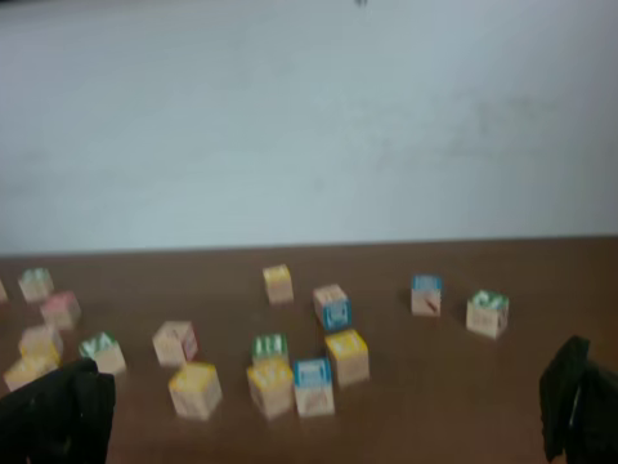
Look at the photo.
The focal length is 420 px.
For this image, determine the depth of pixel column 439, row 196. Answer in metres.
0.621m
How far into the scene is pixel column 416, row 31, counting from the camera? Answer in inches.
21.4in
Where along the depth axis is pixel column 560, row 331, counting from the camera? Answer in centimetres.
41.5cm
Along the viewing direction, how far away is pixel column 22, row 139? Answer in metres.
0.671m
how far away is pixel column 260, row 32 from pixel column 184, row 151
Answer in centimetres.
20.9cm
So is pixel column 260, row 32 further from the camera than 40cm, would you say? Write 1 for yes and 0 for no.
1
